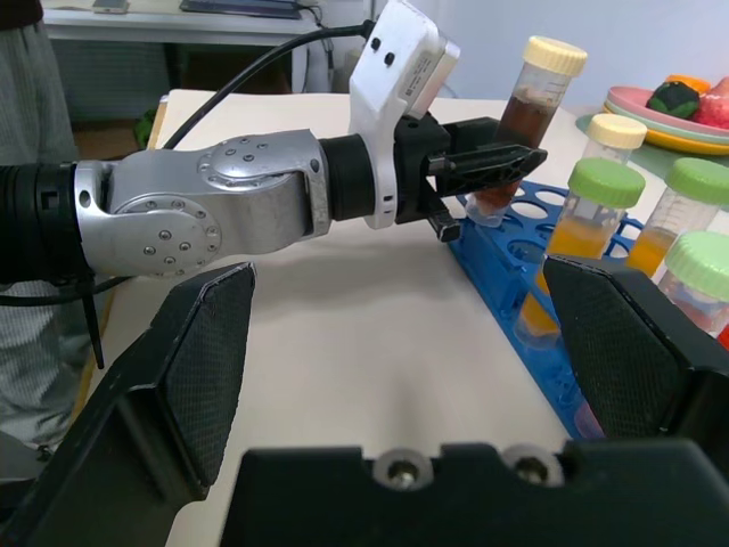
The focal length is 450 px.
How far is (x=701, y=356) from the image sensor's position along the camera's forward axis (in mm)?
62

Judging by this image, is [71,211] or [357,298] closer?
[71,211]

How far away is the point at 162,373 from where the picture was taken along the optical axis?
0.061 m

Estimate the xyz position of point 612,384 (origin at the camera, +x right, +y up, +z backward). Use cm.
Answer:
(4.4, -2.0, -7.8)

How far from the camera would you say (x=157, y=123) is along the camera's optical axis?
1.650 feet

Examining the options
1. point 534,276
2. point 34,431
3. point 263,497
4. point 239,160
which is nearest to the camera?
point 263,497

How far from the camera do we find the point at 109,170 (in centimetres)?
21.3

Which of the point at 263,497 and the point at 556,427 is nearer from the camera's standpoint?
the point at 263,497

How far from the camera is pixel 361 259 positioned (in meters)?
0.324

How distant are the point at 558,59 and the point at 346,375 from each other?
7.98 inches

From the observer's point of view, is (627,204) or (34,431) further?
(34,431)

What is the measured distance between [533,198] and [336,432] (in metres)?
0.236

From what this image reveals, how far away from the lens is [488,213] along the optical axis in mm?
300

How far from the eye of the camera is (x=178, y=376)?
65mm

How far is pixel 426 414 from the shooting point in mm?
227

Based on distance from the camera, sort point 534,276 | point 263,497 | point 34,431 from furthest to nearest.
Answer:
point 34,431 > point 534,276 > point 263,497

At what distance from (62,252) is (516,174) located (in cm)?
23.8

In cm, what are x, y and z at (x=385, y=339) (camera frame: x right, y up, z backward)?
(1.4, -3.9, -26.5)

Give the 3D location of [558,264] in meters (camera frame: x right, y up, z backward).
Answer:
(0.043, 0.002, -0.099)

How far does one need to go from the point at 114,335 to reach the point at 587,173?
0.263 metres

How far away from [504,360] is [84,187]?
23.3 centimetres

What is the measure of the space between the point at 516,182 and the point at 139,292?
0.245 m

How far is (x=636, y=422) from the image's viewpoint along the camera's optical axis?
0.234 feet
